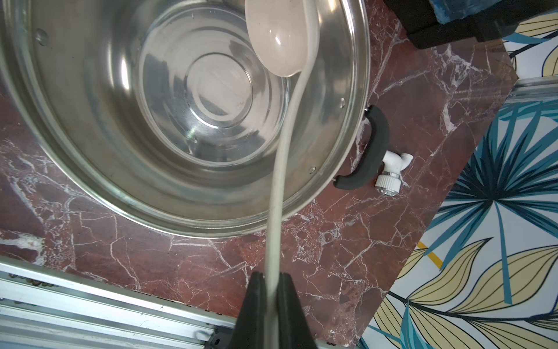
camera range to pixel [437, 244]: 0.487 metres
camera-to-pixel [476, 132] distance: 0.443 metres
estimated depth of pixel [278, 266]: 0.087 metres
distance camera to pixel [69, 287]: 0.250 metres
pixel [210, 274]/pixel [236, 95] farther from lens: pixel [210, 274]
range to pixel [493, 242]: 0.410 metres
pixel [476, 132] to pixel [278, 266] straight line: 0.592 metres
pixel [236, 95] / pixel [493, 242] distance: 0.581 metres
